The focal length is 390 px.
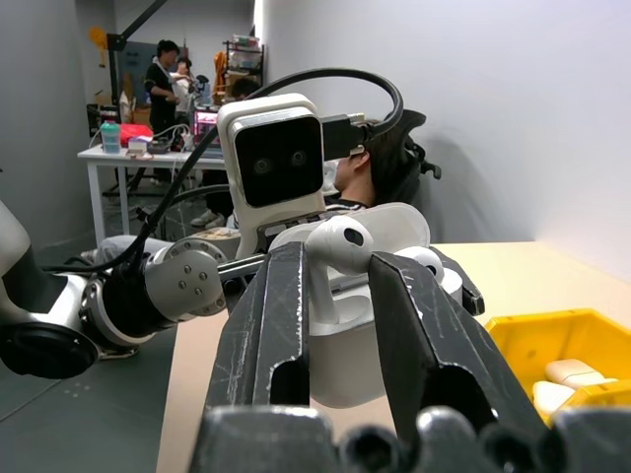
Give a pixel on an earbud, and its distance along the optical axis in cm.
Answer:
(338,258), 9.8 cm

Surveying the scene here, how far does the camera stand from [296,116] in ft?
0.56

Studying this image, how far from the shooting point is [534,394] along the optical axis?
37.1 centimetres

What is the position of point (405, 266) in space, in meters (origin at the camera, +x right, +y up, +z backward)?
(0.020, -0.007, -0.081)

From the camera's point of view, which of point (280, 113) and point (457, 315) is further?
point (280, 113)

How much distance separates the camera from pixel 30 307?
273 mm

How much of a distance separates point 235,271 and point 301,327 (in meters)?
0.10

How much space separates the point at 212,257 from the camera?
0.26 meters

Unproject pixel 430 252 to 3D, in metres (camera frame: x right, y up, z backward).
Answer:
(0.039, -0.006, -0.126)

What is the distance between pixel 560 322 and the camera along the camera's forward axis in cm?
41.0

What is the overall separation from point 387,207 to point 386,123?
3.72 inches

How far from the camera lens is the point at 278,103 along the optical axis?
0.18 m

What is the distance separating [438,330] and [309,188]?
0.441 feet

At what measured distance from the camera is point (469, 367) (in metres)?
0.06

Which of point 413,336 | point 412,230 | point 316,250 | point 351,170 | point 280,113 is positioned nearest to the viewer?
point 413,336

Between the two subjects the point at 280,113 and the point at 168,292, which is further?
the point at 168,292

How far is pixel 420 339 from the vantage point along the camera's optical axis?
2.50 inches

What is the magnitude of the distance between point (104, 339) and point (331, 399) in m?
0.24
